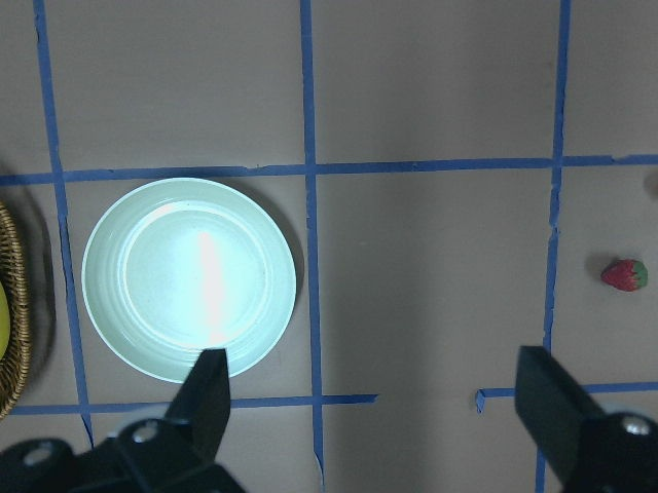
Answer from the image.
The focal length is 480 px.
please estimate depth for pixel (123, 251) 45.7 cm.
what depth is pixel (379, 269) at 47.6 cm.
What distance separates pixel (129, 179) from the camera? 45.3 cm.
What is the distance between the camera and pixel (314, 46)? 43.7 cm.
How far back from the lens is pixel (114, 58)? 43.4 cm.
